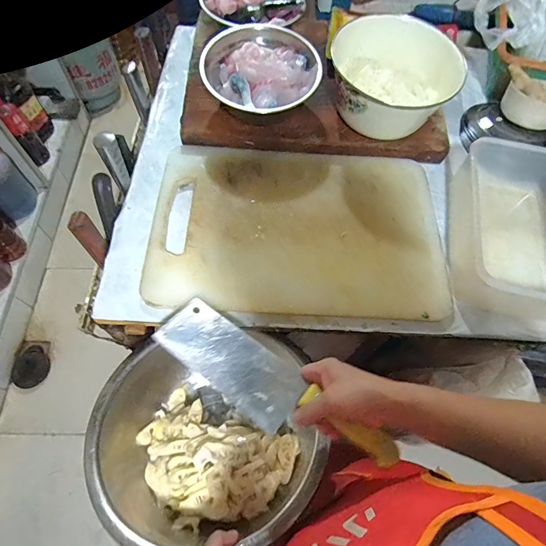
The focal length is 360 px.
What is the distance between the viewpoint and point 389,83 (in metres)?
0.60

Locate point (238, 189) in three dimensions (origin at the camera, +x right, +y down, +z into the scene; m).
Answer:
(-0.055, -0.133, 0.579)

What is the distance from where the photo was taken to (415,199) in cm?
59.1

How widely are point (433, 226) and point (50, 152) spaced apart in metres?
1.66

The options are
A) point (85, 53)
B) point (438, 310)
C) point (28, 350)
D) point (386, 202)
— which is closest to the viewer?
point (438, 310)

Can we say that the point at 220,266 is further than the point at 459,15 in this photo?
No

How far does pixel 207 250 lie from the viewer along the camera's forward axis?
0.53m

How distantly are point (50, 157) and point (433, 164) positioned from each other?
5.246 ft

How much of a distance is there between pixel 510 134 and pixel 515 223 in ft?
0.61

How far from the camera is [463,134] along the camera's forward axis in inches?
27.18

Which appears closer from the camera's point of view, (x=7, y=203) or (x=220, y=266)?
(x=220, y=266)

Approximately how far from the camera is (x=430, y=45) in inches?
23.07

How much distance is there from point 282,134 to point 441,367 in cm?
54.6

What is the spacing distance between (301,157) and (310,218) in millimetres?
128

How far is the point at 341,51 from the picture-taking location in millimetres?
663

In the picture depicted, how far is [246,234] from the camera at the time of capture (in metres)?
0.54

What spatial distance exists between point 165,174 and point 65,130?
1.46 meters

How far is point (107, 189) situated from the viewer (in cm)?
53.9

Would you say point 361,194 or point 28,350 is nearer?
point 361,194

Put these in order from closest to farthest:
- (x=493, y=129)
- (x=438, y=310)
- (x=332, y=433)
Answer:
(x=332, y=433) < (x=438, y=310) < (x=493, y=129)

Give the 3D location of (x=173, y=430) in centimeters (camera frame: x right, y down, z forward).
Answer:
(-14.2, 22.7, 52.1)

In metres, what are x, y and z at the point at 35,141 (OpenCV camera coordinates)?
(-0.974, -0.538, 1.487)

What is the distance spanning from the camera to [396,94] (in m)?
0.59
